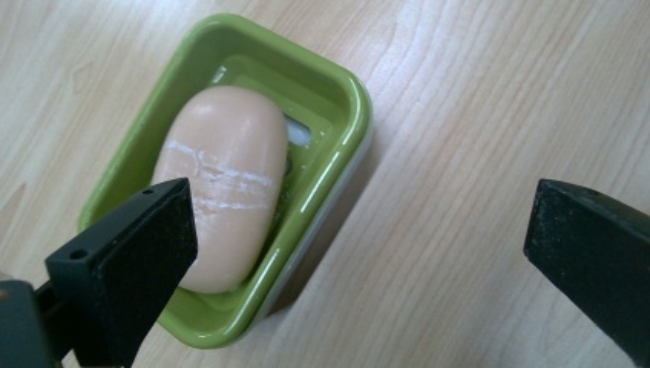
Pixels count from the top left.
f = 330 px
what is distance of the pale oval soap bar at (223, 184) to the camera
13.5 cm
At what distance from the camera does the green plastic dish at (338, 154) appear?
12.9 cm
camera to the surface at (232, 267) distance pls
13.7 cm
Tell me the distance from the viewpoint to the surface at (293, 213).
13.1 cm
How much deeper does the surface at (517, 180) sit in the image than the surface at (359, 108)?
2.0 cm
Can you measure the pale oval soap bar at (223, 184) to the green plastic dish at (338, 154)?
4.8 cm
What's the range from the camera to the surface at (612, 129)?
14.3 cm
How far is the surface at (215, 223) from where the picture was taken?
13.4 cm
